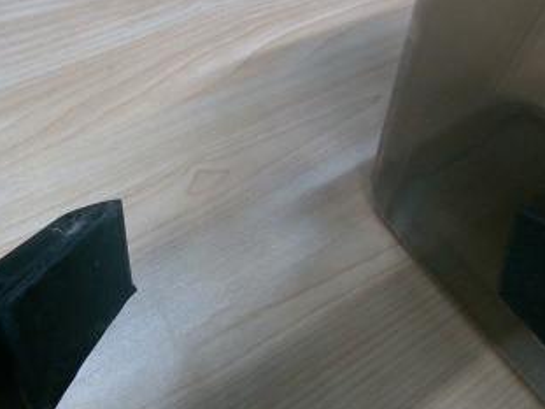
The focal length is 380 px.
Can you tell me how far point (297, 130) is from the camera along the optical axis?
18.8 centimetres

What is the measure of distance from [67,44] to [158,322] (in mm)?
173

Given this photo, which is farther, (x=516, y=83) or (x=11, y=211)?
(x=11, y=211)

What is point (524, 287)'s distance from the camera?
7.9 cm

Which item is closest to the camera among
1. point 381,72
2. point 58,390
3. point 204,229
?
point 58,390

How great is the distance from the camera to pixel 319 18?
23.7 centimetres

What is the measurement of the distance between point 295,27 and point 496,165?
176mm

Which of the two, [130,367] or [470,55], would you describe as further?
[130,367]

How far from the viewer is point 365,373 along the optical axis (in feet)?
0.431

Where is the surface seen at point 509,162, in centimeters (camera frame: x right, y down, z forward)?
(5.5, -1.0, 8.8)

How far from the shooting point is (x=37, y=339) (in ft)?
0.200

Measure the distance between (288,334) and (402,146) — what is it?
0.251 feet

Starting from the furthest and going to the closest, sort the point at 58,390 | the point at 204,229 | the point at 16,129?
the point at 16,129 → the point at 204,229 → the point at 58,390

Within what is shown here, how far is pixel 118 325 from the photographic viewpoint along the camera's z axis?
0.450ft

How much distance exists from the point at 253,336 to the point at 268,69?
143 millimetres

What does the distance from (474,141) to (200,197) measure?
110 mm

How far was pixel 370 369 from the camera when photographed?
13.2cm

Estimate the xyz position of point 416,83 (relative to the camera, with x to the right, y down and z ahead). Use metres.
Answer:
(0.039, -0.033, 0.102)

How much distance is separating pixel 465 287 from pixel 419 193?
38 mm

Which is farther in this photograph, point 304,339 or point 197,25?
point 197,25

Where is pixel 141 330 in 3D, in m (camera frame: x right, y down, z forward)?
(-0.047, 0.045, 0.136)

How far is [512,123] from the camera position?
83 mm

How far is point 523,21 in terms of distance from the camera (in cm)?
7.3
